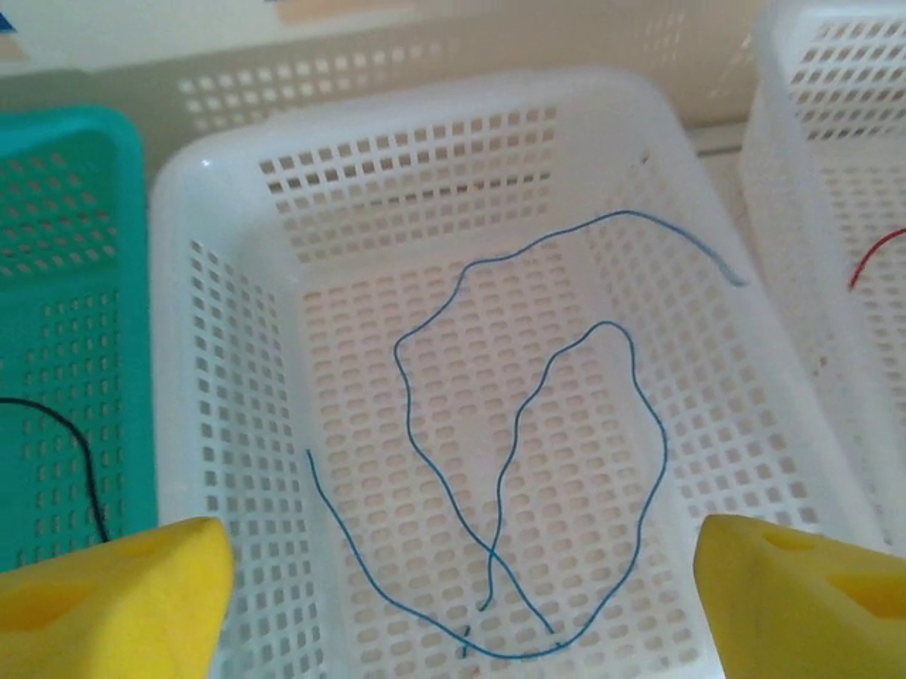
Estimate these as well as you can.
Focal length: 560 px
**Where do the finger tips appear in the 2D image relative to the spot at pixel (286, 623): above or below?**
above

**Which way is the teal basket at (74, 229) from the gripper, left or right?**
left

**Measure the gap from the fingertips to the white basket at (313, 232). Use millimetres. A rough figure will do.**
274 millimetres

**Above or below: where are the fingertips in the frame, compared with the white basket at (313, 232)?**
below

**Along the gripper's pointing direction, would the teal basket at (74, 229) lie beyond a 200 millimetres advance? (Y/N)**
Y

